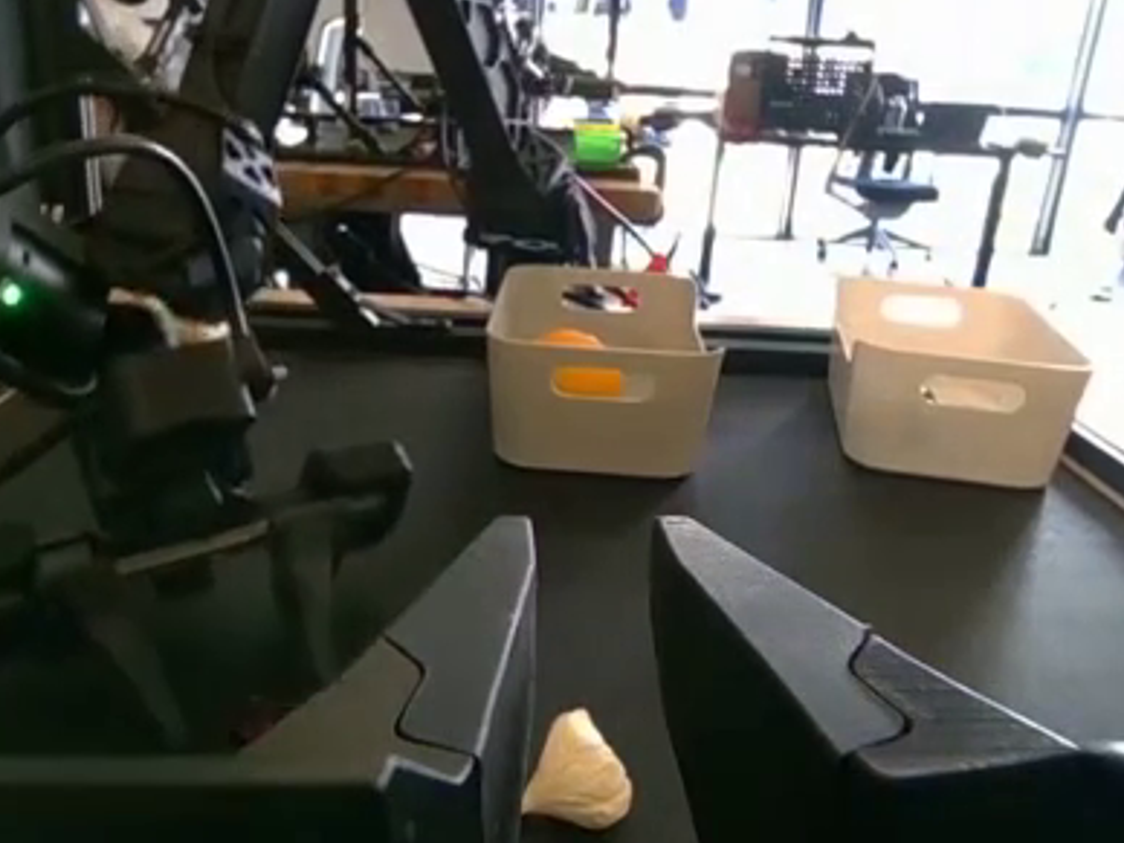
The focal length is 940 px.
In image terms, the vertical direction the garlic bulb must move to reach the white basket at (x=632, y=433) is up.
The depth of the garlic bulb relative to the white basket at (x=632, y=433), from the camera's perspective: closer.
